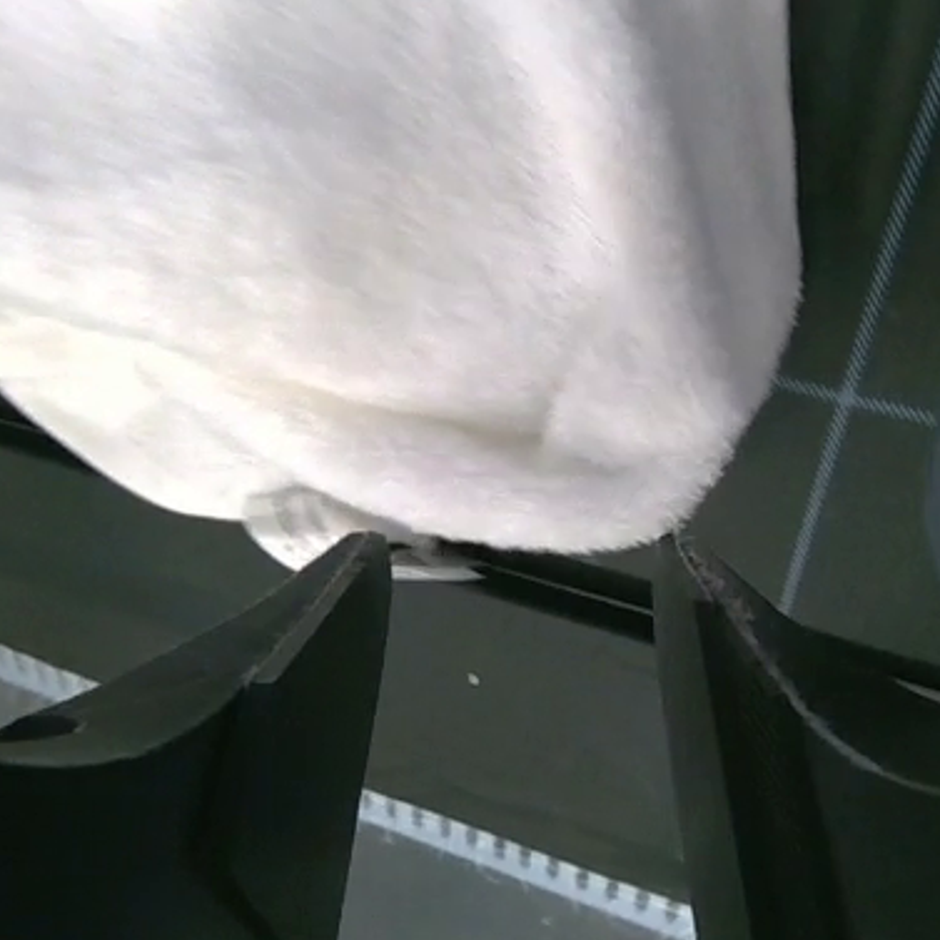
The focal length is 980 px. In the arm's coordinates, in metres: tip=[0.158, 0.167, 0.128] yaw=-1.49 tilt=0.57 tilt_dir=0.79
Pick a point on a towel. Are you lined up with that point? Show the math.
Towel: pixel (233, 163)
Spot straight below the gripper: (657, 376)
Gap right in the image ≈ -0.080 m
Gap up in the image ≈ 0.045 m
Image right, in the arm's axes = (cos(yaw), sin(yaw)) = (cos(-1.49), sin(-1.49)) = (0.081, -0.997)
Image up, in the arm's axes = (-sin(yaw), cos(yaw)) = (0.997, 0.081)
Move = gap right × image right + gap up × image up = -0.080 × (0.081, -0.997) + 0.045 × (0.997, 0.081) = (0.038, 0.083) m
Target = tip + move = (0.158, 0.167) + (0.038, 0.083) = (0.196, 0.250) m
Length of the move = √(0.038² + 0.083²) = 0.091 m
Lined up (within 0.02 m)? 0.091 ≥ 0.02, so no
